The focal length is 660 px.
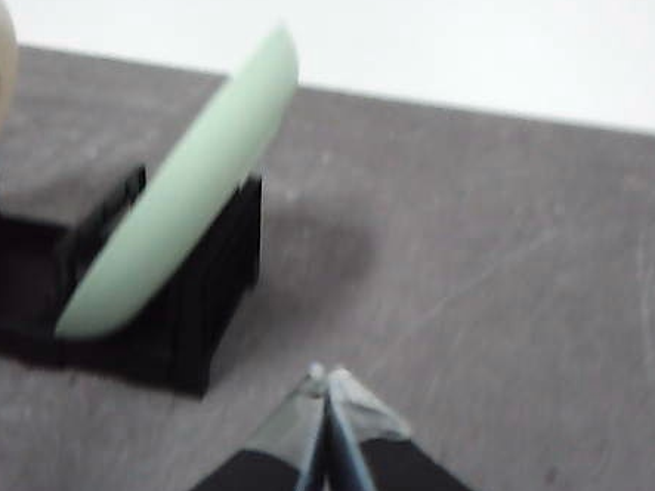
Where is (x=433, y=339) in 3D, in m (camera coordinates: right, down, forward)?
(0.066, 0.058, 0.409)

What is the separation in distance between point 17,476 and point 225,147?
176mm

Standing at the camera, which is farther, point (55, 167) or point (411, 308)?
point (55, 167)

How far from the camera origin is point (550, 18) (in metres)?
0.712

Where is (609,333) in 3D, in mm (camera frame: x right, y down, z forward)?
(182, 57, 429)

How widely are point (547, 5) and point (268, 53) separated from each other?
506 millimetres

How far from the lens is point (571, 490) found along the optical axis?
0.321 metres

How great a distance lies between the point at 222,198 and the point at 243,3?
1.745 ft

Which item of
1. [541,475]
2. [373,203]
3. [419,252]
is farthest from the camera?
[373,203]

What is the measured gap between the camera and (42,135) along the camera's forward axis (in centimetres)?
60.3

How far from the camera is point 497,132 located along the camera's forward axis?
706mm

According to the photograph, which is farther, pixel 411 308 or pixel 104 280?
pixel 411 308

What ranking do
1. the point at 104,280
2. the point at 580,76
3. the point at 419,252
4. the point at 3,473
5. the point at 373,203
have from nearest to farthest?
the point at 104,280 < the point at 3,473 < the point at 419,252 < the point at 373,203 < the point at 580,76

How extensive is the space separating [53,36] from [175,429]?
0.644 metres

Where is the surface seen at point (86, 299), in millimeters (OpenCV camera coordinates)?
(-100, 22, 277)

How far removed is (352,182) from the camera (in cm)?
57.9

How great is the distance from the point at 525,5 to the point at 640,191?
23.9 centimetres

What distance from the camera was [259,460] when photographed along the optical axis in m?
0.082

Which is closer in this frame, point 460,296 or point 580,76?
point 460,296

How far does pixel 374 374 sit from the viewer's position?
0.377 m

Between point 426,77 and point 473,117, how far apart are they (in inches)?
2.87

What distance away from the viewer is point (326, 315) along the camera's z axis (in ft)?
1.377

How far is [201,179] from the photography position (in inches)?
10.77
